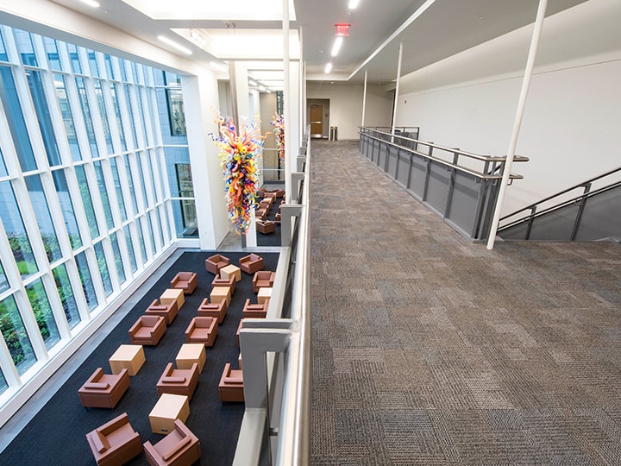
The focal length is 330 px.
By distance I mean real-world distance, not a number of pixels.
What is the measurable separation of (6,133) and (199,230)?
621 centimetres

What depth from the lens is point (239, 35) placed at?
8.54 m

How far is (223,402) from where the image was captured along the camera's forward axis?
4996 millimetres

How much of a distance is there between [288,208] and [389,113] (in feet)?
64.1

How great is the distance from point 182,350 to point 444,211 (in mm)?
4779

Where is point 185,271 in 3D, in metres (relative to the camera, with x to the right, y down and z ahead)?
(-3.69, 1.13, 9.73)

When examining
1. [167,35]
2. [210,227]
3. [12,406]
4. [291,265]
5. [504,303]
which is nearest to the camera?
[291,265]

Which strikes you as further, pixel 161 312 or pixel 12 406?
pixel 161 312

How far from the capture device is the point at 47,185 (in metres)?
5.96

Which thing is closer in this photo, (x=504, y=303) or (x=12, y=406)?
(x=504, y=303)

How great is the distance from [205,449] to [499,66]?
361 inches

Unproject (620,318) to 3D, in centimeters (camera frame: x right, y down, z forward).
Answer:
(235, 65, 250)

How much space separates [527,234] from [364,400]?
200 inches

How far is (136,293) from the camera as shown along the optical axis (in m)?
8.82

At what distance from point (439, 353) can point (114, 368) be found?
5.51 meters

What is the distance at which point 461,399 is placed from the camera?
182 cm

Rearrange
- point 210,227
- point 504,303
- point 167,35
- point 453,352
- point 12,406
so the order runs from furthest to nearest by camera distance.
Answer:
point 210,227 > point 167,35 > point 12,406 > point 504,303 > point 453,352

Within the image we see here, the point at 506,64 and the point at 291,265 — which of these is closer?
the point at 291,265

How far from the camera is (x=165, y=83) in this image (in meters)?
10.3

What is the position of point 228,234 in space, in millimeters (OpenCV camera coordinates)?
(-3107, 57, 12491)

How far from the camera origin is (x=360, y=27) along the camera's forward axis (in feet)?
24.0

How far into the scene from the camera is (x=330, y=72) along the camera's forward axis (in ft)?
49.8

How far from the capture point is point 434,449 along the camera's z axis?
5.13 feet
